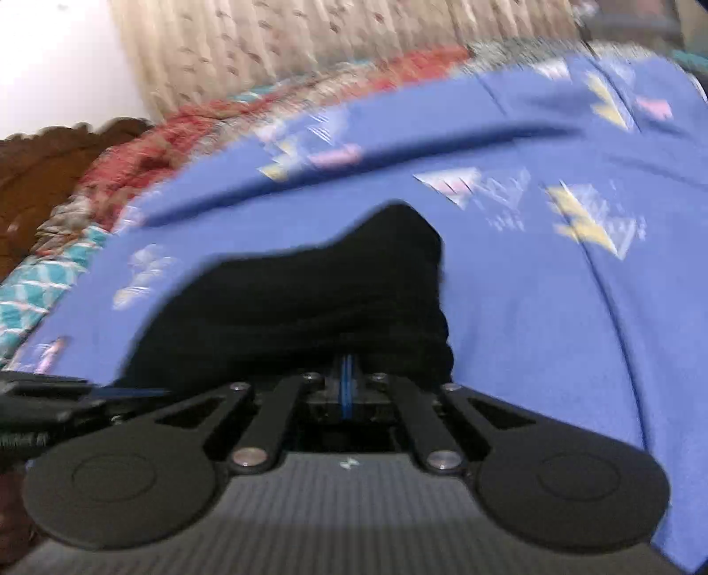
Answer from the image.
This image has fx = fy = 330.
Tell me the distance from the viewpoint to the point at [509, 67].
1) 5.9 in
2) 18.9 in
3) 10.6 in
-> 2
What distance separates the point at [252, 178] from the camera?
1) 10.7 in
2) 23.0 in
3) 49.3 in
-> 2
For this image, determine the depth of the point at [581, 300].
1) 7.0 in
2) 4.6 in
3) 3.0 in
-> 1
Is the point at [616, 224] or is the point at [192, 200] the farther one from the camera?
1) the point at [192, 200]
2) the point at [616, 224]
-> 1
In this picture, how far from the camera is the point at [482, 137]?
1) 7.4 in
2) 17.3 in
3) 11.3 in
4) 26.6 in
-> 2
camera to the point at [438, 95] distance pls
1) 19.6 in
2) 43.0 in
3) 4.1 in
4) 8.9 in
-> 1
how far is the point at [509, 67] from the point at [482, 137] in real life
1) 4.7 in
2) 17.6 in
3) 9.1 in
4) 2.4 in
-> 3
